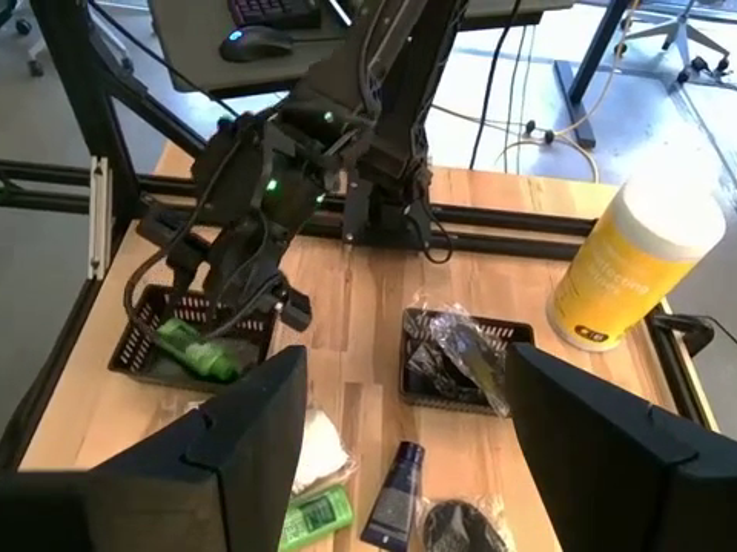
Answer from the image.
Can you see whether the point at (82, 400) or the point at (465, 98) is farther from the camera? point at (465, 98)
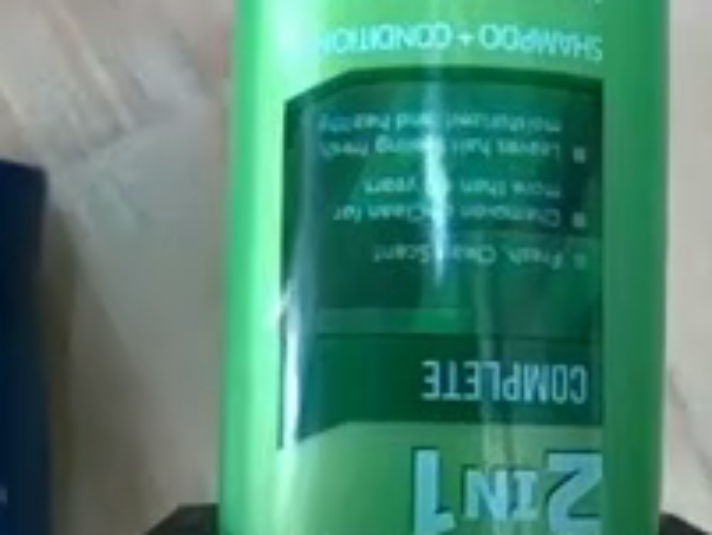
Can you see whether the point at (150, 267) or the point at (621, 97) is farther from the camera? point at (150, 267)
